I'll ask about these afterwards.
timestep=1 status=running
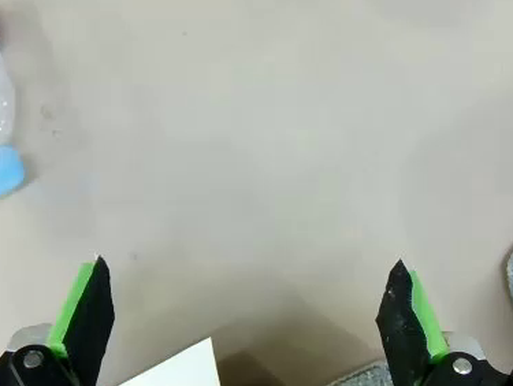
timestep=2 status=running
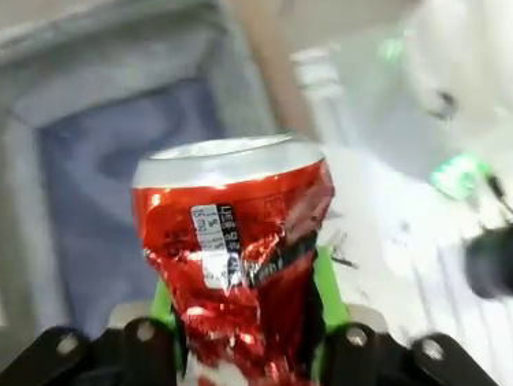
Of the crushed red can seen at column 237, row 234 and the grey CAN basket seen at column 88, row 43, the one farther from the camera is the grey CAN basket.
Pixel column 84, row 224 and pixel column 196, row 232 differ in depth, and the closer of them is pixel column 196, row 232.
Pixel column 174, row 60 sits 38.6cm from the camera.
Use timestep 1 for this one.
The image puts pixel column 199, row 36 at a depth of 24.6cm.
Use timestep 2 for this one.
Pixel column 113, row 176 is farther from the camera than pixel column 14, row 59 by 6.0cm.
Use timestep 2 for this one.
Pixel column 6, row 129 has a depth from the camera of 37.9cm.
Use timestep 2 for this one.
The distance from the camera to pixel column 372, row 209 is 51.2cm.
